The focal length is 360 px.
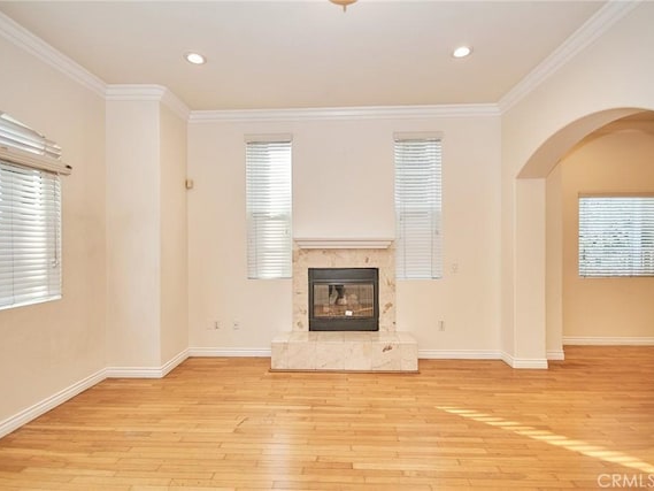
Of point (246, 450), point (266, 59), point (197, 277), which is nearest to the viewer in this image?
point (246, 450)

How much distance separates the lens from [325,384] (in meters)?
3.42

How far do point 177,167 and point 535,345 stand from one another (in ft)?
14.3

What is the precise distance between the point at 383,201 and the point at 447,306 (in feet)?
4.70

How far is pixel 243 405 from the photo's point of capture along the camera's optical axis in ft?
9.76

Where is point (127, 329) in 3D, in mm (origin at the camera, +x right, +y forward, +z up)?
(-1995, 3579, -837)

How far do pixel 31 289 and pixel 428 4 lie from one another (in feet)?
11.4

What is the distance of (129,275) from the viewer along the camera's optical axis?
357cm

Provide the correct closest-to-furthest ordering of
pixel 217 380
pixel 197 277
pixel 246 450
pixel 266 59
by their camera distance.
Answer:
pixel 246 450
pixel 266 59
pixel 217 380
pixel 197 277

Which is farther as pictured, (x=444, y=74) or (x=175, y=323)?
(x=175, y=323)

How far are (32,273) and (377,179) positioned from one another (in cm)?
335

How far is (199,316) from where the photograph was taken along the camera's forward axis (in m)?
4.28

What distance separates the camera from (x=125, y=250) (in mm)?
3569

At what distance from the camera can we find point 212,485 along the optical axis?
197 cm

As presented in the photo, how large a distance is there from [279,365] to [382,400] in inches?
48.5

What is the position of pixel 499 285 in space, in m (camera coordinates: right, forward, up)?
(1.99, 4.16, -0.47)

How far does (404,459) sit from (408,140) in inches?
129

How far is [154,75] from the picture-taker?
3312 mm

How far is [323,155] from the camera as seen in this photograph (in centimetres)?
423

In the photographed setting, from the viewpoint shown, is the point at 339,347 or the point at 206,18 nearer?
the point at 206,18

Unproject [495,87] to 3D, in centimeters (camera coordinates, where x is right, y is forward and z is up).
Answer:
(171, 364, 160)

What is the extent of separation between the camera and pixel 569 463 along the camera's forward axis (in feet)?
7.12

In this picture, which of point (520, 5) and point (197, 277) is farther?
point (197, 277)
